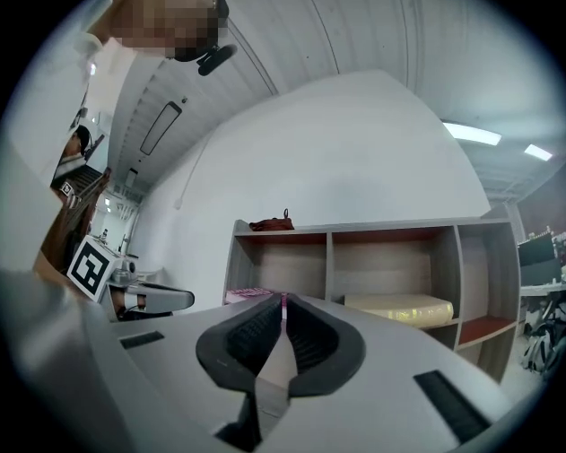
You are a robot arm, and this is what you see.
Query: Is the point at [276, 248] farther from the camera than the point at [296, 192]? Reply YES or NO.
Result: NO
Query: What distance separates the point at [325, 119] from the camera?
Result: 0.660 m
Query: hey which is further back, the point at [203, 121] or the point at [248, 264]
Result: The point at [203, 121]
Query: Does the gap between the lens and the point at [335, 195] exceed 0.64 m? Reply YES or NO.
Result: NO
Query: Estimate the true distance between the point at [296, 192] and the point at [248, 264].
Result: 0.361 m
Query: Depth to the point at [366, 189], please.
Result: 0.455 m
